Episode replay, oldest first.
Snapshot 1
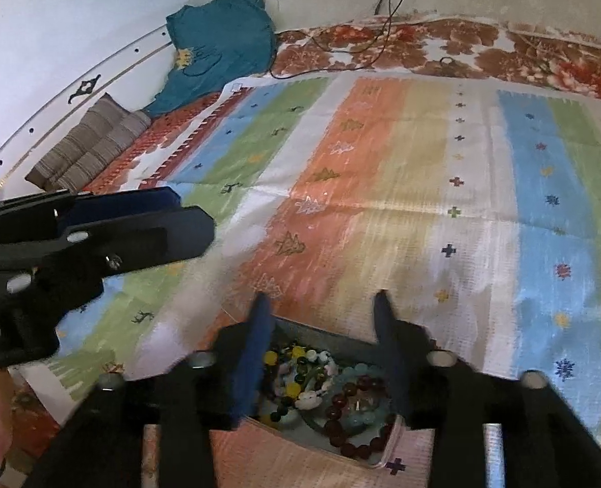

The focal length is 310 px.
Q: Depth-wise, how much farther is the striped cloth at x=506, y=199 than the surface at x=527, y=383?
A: My estimate is 269 millimetres.
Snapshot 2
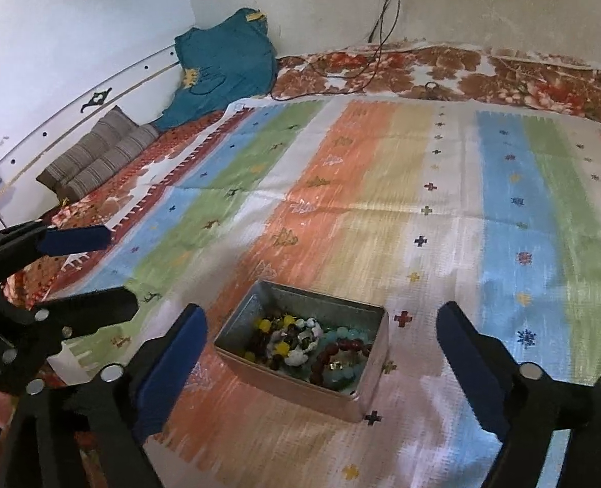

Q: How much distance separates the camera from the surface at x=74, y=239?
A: 178 millimetres.
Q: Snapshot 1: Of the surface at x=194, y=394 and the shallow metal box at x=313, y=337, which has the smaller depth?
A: The surface at x=194, y=394 is nearer.
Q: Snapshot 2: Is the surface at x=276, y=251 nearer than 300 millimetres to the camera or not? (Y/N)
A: N
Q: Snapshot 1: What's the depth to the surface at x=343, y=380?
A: The camera is 259 millimetres from the surface at x=343, y=380.
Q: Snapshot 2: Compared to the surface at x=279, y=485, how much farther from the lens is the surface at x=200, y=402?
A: 76 millimetres more distance.
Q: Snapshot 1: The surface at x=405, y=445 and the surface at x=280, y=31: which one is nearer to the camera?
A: The surface at x=405, y=445, by the look of it.
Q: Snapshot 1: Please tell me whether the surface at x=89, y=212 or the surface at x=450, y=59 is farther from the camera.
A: the surface at x=450, y=59
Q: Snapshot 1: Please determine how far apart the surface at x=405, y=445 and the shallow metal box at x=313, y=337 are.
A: 126 millimetres or so.
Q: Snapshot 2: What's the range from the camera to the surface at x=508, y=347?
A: Depth: 256 millimetres.
